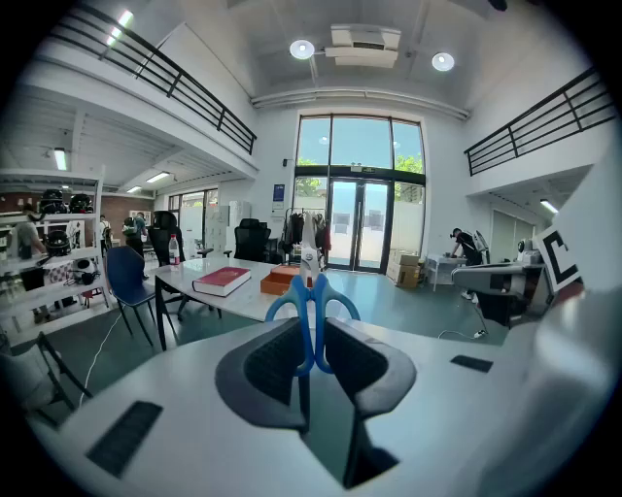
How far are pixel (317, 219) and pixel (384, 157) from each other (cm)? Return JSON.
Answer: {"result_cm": 247}
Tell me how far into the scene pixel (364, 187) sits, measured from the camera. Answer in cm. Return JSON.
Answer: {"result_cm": 347}
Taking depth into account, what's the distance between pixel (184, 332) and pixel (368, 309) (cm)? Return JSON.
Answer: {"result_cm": 230}
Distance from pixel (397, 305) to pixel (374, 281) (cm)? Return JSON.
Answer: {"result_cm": 103}
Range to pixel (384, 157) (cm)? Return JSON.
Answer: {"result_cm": 325}
